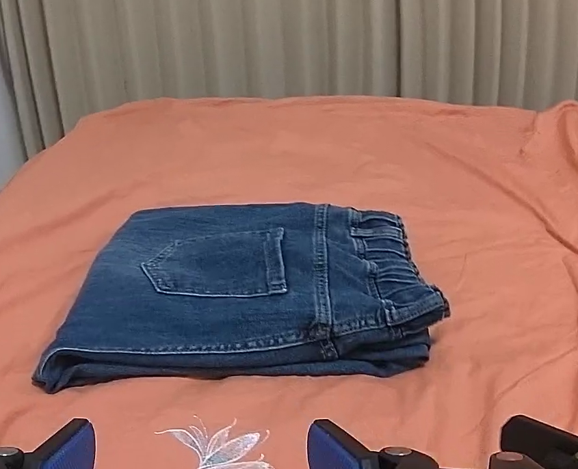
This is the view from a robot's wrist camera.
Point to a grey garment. I'd need a view that shows the grey garment, and this one doesn't.
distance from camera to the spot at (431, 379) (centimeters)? 47.8 cm
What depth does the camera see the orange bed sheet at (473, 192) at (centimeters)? 81.1 cm
